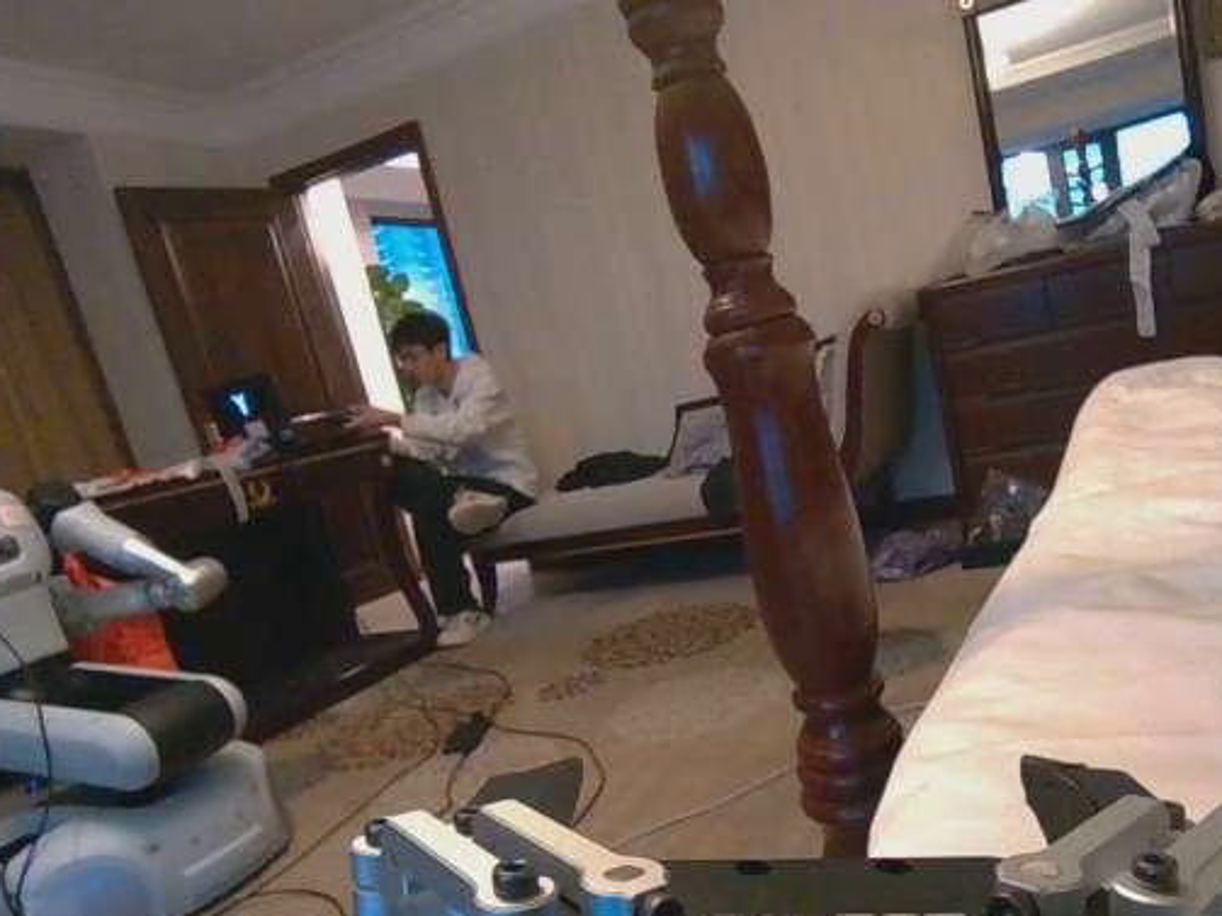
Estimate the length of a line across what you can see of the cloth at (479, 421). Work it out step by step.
Real size ≈ 39.6 cm
Edge pixels: (463, 475), (494, 375)
Apparent size = √((494 − 463)² + (475 − 375)²) = 105 px
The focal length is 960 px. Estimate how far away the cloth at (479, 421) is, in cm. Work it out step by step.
Distance from the camera = focal length × real size ÷ apparent size = 960 × 39.6 ÷ 105 = 362.1 cm
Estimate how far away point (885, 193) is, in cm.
358.0
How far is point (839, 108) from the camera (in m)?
3.552
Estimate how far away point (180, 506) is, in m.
2.601
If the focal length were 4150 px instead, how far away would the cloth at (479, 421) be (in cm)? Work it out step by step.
Distance from the camera = focal length × real size ÷ apparent size = 4150 × 39.6 ÷ 105 = 1565.1 cm
